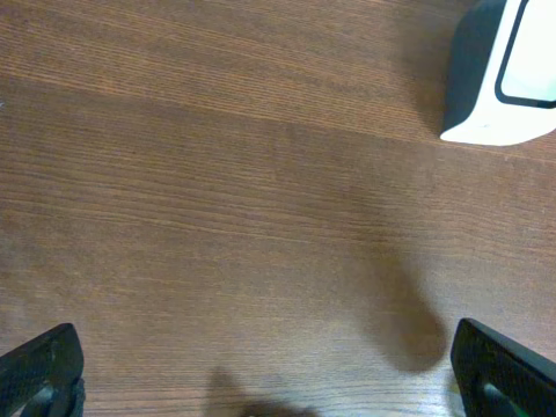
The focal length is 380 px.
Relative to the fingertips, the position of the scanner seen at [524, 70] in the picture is higher.
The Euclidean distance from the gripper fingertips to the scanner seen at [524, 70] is 0.32 meters.
